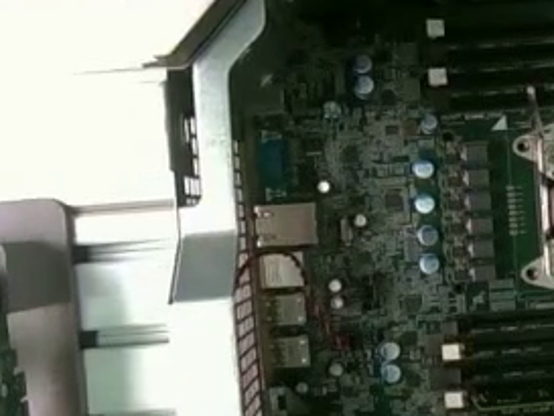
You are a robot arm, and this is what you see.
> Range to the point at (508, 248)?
34.0cm.
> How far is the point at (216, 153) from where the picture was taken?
22.4cm.
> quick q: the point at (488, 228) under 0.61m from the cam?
Yep.
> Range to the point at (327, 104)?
35.3cm.
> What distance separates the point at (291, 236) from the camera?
32.5cm.
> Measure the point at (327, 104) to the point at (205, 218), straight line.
14.4cm.
